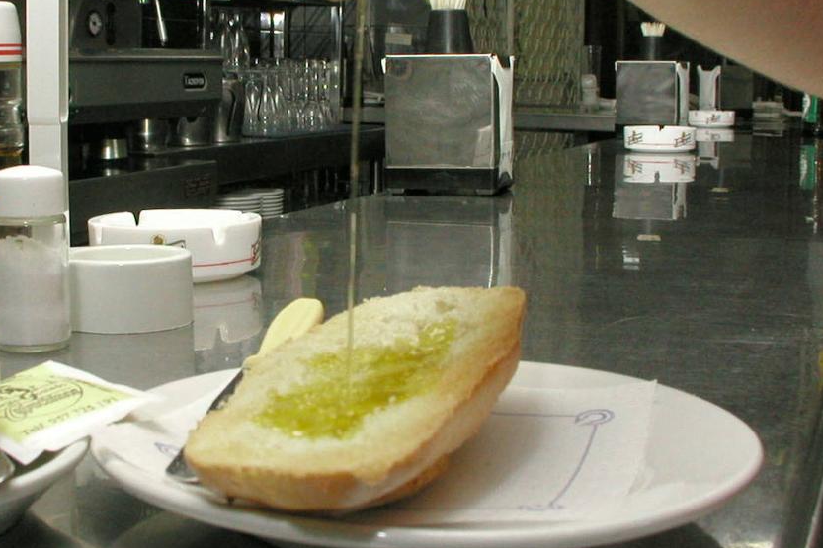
<question>What's the bread slice's width? Reply in plain English.</question>
<answer>The bread slice: about 2.2 inches.</answer>
<question>Where along the depth axis is the bread slice, counting from the camera? Reply in plain English.</question>
<answer>It's about 22.4 inches away.</answer>
